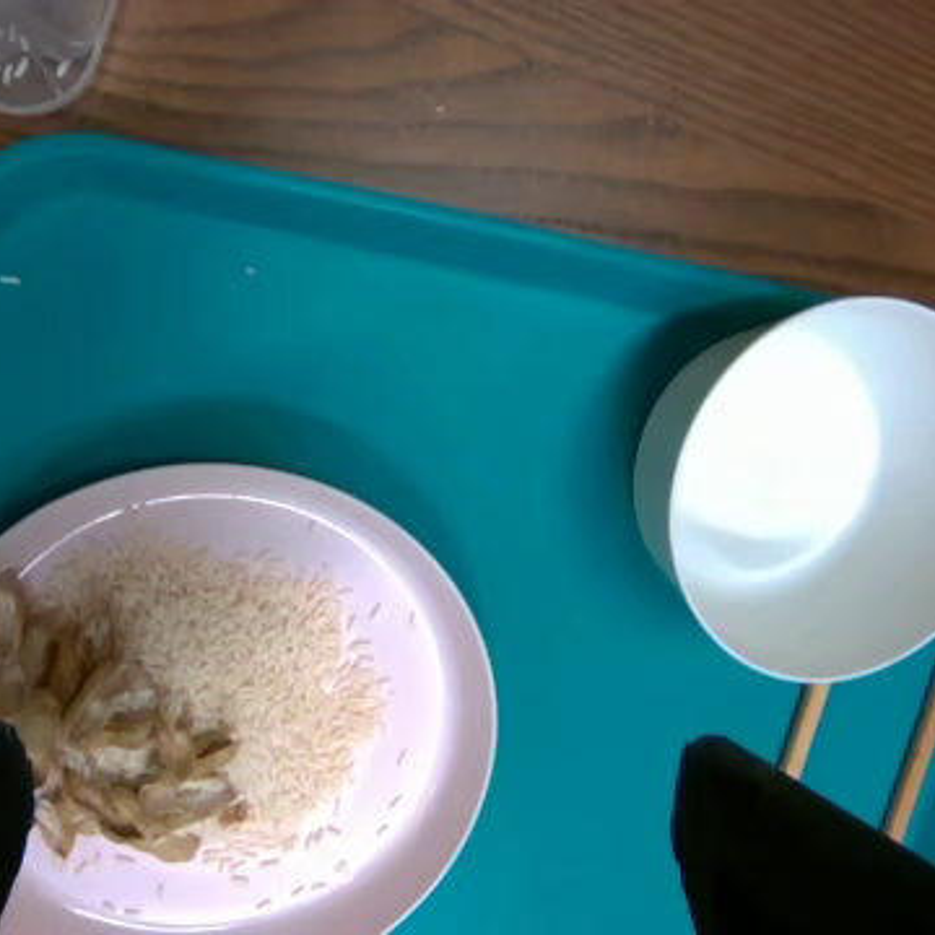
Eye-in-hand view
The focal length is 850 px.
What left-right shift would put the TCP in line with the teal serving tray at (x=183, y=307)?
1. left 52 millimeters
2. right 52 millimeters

1

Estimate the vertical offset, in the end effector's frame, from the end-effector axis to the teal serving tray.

Up 4 millimeters

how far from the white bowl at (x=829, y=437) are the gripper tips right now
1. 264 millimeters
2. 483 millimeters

1

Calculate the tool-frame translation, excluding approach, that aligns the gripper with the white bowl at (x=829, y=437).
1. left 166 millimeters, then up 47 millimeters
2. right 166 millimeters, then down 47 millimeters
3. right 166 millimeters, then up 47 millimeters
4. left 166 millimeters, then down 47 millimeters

2

